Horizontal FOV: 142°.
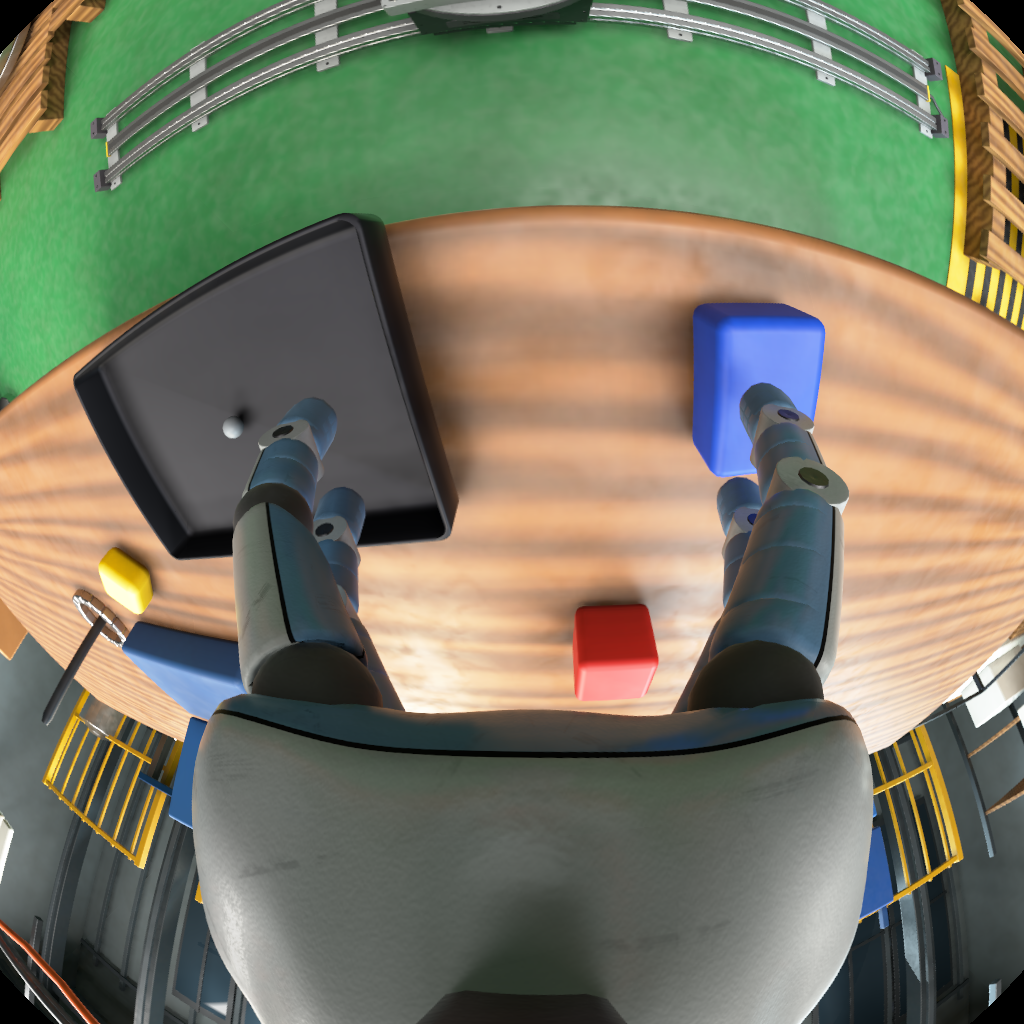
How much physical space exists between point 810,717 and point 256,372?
0.228m

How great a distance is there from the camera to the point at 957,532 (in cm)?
21.0

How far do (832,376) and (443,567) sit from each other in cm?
24.5

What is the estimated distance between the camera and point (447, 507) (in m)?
0.190

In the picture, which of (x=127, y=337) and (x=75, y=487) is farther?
(x=75, y=487)

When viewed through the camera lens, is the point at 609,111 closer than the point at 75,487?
No

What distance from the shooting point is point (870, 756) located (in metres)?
2.100

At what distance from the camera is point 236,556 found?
6.4cm

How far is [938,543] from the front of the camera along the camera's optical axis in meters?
0.219

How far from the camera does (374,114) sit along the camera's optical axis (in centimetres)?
60.7

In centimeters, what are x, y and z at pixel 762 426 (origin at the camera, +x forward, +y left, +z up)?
(9.6, -6.8, 2.3)

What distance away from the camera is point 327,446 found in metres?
0.121

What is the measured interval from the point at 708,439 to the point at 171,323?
0.270m

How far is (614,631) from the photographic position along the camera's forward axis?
0.798ft

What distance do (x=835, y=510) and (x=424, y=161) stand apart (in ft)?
3.465

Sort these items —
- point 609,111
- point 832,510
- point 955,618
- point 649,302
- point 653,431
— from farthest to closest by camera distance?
point 609,111
point 955,618
point 653,431
point 649,302
point 832,510

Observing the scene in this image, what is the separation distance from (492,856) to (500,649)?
292mm

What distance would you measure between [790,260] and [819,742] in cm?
18.8

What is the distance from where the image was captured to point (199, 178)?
0.641m

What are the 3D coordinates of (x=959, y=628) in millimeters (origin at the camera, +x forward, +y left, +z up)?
(307, -609, -159)

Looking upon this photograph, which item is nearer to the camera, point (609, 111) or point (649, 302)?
point (649, 302)

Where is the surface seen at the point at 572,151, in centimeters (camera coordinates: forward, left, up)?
(67.2, -13.5, 80.6)

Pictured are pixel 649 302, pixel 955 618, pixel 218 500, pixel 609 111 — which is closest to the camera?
pixel 649 302
